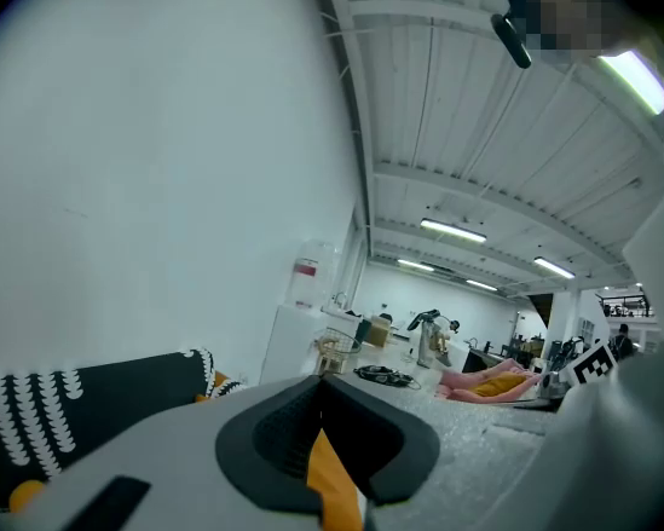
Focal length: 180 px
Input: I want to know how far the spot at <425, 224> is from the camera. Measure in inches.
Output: Roughly 120 in
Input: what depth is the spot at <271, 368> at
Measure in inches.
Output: Roughly 43 in
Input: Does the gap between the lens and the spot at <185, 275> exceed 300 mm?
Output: Yes
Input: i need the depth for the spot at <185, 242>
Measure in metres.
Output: Roughly 0.50 m
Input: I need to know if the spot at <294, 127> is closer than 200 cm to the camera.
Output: Yes
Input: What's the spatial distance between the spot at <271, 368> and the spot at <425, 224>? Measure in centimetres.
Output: Roughly 317 cm
